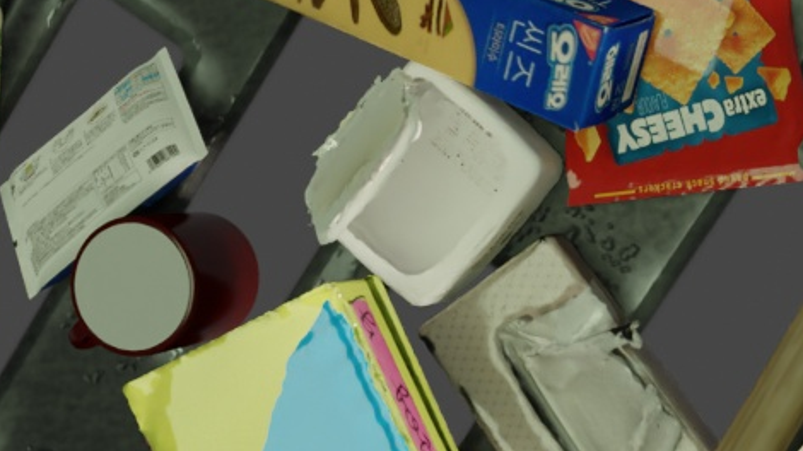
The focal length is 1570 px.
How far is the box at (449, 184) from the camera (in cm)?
78.3
